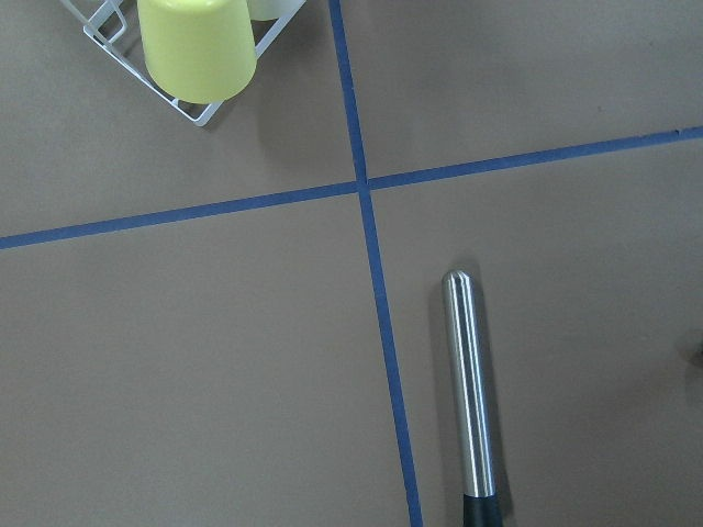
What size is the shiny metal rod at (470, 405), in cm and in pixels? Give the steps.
True size ≈ 17.3 cm
Edge pixels: (456, 270), (480, 496)
Apparent size = sqrt((480 - 456)^2 + (496 - 270)^2) = 227 px
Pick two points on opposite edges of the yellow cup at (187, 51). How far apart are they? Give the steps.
True size ≈ 6.8 cm
Edge pixels: (144, 51), (254, 51)
Apparent size = 254 - 144 = 110 px
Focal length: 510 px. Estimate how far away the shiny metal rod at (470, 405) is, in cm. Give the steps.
Depth = focal length * true size / apparent size = 510 * 17.3 / 227 = 38.9 cm
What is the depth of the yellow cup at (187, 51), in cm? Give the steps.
Depth = focal length * true size / apparent size = 510 * 6.8 / 110 = 31.5 cm
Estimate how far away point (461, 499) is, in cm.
40.7
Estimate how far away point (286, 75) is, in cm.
43.5
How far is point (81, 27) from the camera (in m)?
0.44
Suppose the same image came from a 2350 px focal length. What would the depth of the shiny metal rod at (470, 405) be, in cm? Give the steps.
Depth = focal length * true size / apparent size = 2350 * 17.3 / 227 = 179.1 cm
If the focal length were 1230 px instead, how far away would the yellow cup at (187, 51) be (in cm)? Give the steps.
Depth = focal length * true size / apparent size = 1230 * 6.8 / 110 = 76.0 cm
